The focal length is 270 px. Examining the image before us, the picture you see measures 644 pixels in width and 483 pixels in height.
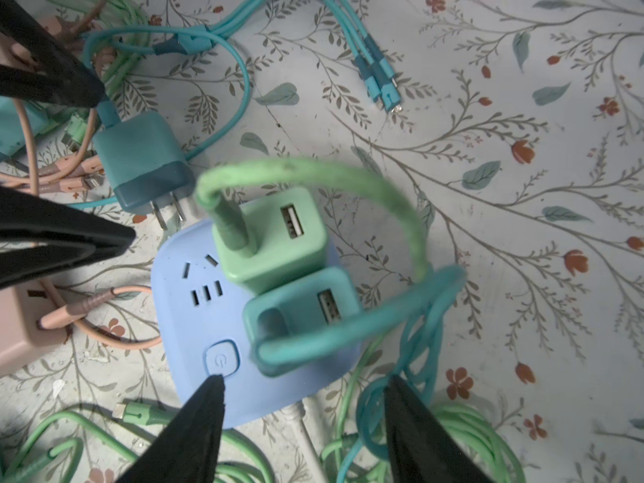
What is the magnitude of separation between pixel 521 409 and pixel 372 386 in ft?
0.324

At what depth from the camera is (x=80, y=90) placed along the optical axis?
120 millimetres

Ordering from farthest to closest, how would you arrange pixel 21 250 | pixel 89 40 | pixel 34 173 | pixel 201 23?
pixel 201 23, pixel 89 40, pixel 34 173, pixel 21 250

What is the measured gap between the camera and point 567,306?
178 millimetres

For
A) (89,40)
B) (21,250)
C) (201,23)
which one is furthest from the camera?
(201,23)

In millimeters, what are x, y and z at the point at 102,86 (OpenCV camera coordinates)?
(-109, -72, 126)

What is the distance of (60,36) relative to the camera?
0.174 metres

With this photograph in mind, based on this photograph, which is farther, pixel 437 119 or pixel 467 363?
pixel 437 119

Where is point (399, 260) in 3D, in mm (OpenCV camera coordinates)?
(49, 11, 177)

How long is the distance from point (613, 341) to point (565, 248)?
0.181ft

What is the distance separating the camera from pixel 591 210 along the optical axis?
0.190 m

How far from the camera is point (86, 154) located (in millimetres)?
175

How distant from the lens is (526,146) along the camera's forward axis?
197 millimetres

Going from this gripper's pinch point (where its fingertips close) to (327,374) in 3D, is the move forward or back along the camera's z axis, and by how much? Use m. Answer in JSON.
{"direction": "forward", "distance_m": 0.038}

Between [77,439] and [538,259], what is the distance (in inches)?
11.53

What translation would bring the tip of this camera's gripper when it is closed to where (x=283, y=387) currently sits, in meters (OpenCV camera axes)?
(-0.011, 0.017, 0.036)

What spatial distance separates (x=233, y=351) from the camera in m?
0.131

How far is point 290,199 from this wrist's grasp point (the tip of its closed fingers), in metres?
0.063

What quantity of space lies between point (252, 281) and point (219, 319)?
5.2 centimetres

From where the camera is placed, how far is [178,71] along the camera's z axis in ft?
0.634

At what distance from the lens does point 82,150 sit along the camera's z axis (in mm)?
169

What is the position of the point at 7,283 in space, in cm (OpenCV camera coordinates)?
(-9.9, 1.2, 7.9)

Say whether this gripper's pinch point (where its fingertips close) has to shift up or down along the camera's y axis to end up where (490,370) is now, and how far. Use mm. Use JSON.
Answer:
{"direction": "down", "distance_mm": 22}

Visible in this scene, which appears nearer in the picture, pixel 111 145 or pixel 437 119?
pixel 111 145

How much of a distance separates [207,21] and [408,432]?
0.270 m

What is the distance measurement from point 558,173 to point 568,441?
152mm
